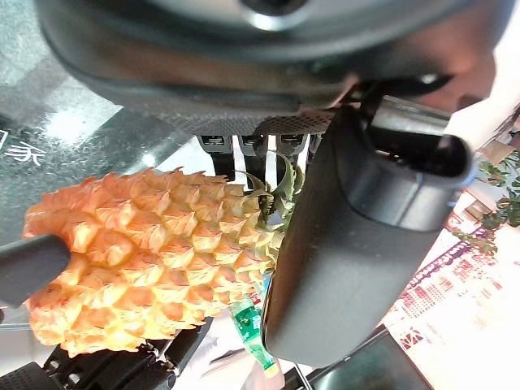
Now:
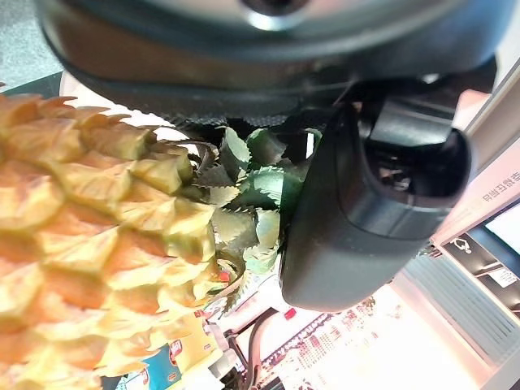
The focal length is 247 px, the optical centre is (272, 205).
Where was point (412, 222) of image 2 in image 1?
on the gripper
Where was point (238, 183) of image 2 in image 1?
moved
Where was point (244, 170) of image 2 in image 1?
moved
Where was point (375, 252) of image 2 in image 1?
on the gripper
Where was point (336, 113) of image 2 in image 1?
on the gripper
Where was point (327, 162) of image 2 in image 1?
on the gripper
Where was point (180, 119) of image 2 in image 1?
on the gripper
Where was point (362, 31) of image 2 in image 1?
on the gripper
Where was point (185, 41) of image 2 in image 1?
on the gripper
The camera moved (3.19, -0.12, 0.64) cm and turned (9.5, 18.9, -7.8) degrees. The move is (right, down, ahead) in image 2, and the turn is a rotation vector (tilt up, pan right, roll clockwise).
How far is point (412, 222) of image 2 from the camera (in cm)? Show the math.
Match in image 1: it moves with the camera, so can't triangulate
Depth by eye ≈ 5.5 cm
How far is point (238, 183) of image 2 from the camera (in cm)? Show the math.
Match in image 1: it moved, so can't triangulate
Depth by eye ≈ 8.4 cm
